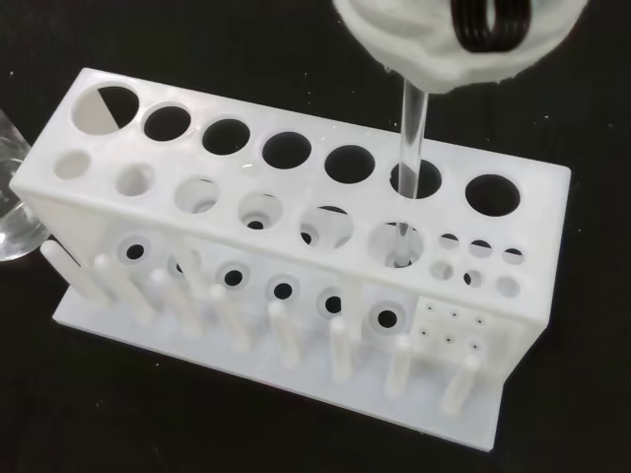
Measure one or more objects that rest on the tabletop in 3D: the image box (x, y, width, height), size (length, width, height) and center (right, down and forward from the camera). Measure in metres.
- white test tube rack: [12, 69, 558, 381], [0.260, 0.151, 0.091], [-0.025, -0.016, 0.302] m

